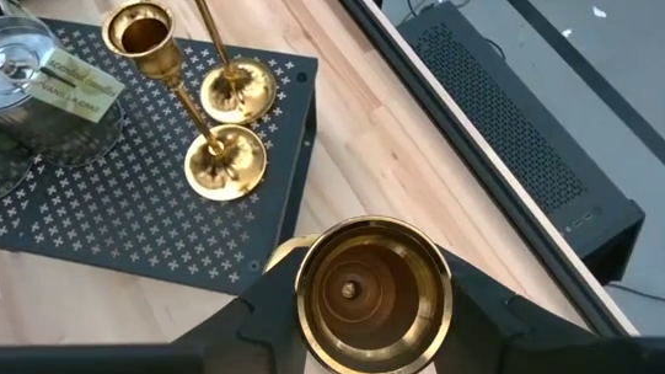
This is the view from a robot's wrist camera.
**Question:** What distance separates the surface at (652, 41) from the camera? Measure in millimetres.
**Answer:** 1549mm

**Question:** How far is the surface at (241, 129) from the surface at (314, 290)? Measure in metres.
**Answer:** 0.266m

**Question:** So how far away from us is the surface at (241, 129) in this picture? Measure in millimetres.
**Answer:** 335mm

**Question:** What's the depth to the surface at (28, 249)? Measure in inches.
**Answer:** 12.1in

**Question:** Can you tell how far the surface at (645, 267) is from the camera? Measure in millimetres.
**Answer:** 1262mm

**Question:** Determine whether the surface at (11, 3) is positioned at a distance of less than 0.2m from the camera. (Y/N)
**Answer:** N

